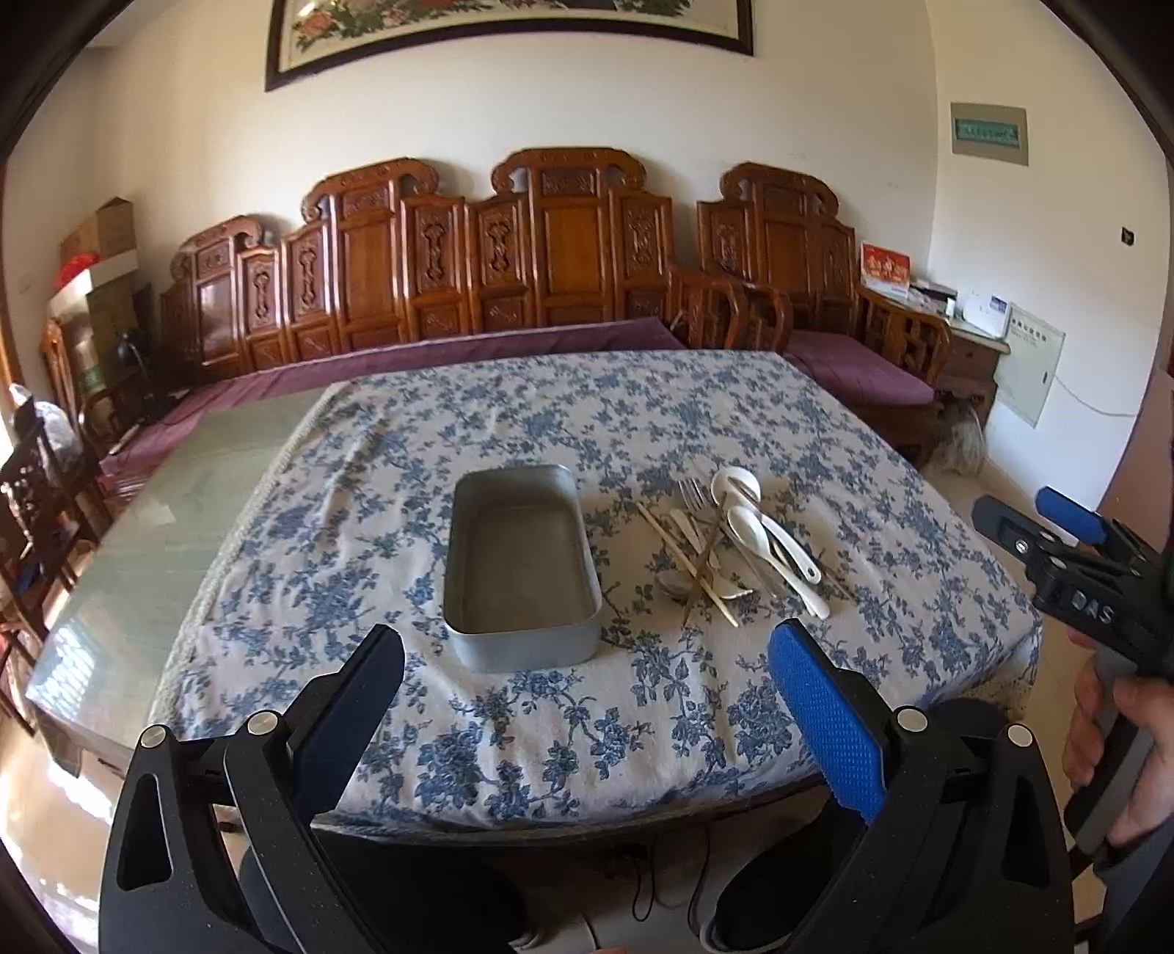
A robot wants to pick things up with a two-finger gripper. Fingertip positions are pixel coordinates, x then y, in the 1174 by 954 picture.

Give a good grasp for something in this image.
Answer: [[431, 562], [483, 556]]

